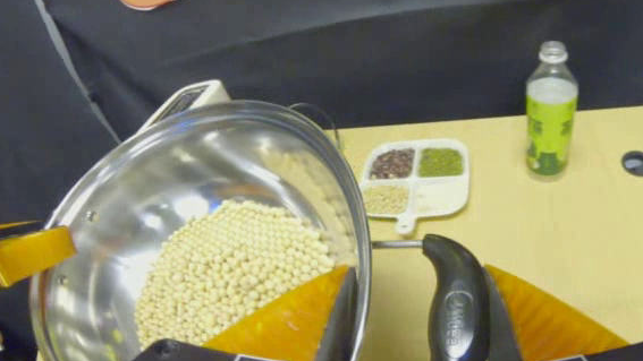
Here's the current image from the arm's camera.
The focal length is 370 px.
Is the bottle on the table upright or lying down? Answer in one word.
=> Upright
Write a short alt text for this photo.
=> A shiny metal pan holding pale round beans above a light wooden table, seen from a gripper's camera.
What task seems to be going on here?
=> A gripper seems to be handling a metal pan of dried beans, perhaps to pour or scoop them.
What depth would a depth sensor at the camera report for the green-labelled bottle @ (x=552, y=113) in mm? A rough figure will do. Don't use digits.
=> Three hundred fifty millimetres.
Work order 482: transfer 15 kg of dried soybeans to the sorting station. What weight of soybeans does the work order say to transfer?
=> 15 kg
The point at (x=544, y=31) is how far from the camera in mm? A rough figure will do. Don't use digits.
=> Five hundred fourteen millimetres.
